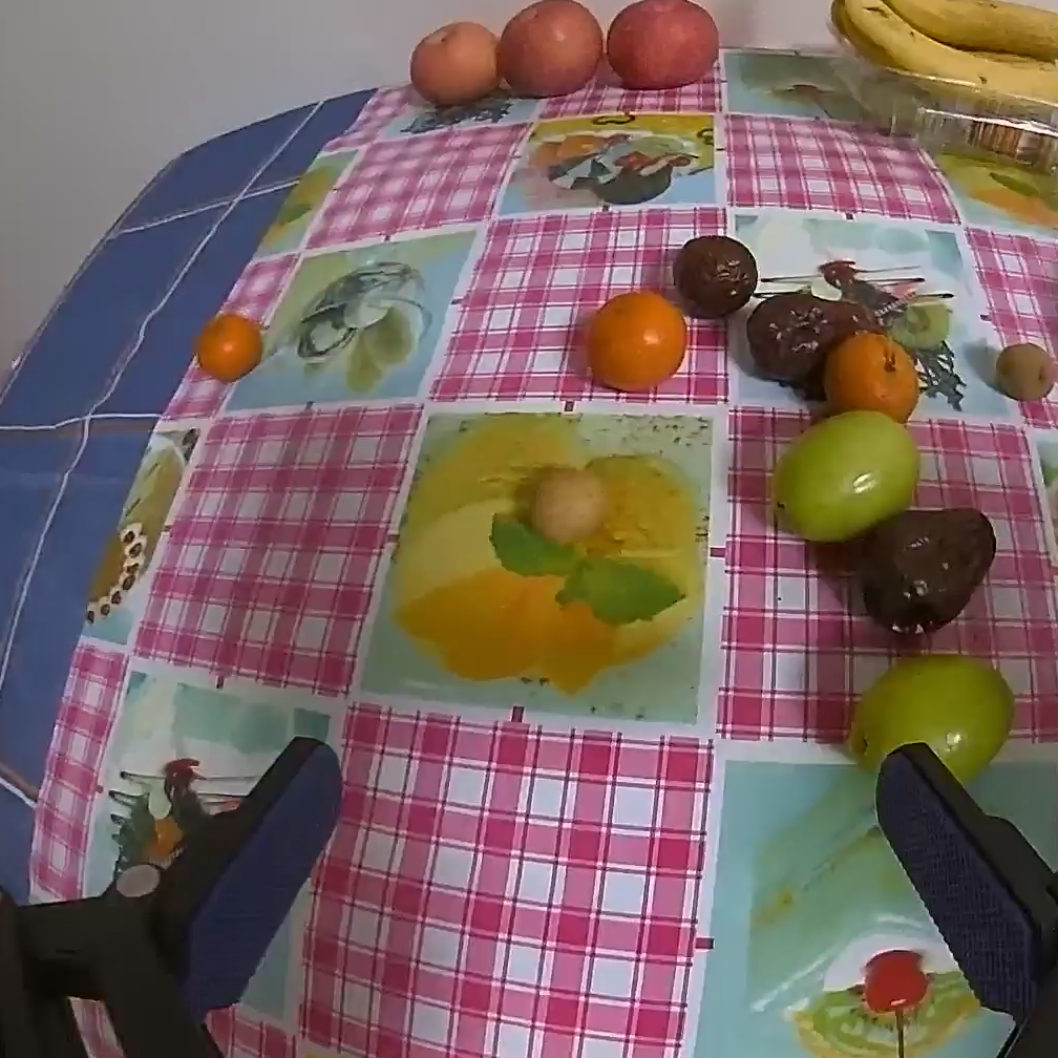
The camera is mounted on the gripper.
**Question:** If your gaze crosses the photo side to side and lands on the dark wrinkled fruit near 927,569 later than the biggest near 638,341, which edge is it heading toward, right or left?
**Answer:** right

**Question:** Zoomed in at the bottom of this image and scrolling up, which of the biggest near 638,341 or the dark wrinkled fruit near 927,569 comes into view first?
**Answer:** the dark wrinkled fruit

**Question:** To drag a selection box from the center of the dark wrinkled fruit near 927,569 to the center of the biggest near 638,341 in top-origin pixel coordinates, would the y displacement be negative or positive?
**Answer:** negative

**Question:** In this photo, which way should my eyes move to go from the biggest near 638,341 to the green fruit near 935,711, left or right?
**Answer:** right

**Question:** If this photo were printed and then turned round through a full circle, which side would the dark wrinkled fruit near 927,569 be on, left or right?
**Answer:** right

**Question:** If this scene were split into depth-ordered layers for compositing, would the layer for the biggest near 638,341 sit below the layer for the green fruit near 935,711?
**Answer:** yes

